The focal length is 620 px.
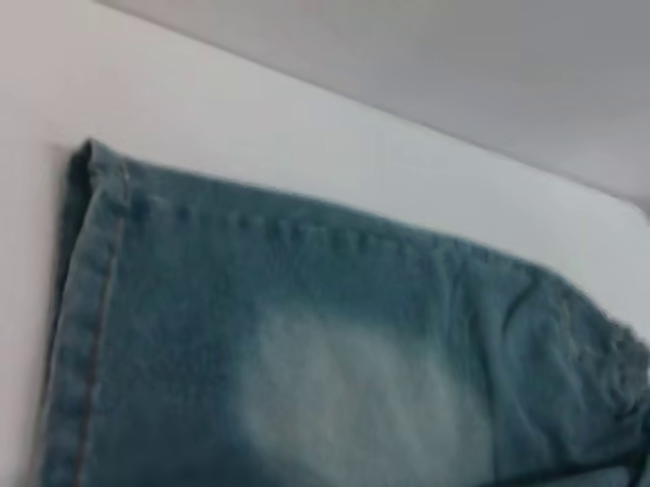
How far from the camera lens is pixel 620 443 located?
0.44 metres

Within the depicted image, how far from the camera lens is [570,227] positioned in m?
0.59

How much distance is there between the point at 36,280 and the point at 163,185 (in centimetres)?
7.7

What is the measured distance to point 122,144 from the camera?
0.29 metres

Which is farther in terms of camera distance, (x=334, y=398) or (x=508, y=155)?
(x=508, y=155)

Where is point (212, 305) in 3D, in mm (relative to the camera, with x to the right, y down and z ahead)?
(-47, 27, 277)

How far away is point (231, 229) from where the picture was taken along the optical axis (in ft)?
1.00

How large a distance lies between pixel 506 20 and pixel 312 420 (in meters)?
0.27

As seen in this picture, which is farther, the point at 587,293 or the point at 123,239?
the point at 587,293

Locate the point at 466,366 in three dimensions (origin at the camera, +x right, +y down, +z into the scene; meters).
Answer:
(0.091, 0.074, 0.381)

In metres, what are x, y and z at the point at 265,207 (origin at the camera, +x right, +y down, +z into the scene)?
(-0.028, -0.021, 0.327)

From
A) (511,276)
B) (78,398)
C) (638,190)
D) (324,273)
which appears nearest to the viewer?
(78,398)

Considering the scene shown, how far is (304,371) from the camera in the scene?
294 millimetres

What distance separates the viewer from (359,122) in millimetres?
428

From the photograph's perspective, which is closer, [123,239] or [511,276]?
[123,239]

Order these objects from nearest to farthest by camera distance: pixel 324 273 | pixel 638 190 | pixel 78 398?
pixel 78 398 → pixel 324 273 → pixel 638 190

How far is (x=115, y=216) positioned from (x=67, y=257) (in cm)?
2.9

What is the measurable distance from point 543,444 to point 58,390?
301 millimetres

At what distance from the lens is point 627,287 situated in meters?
0.61

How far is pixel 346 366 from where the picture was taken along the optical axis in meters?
0.31

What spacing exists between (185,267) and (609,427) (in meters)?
0.34

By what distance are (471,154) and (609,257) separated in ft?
0.68

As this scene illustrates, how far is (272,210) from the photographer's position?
329mm
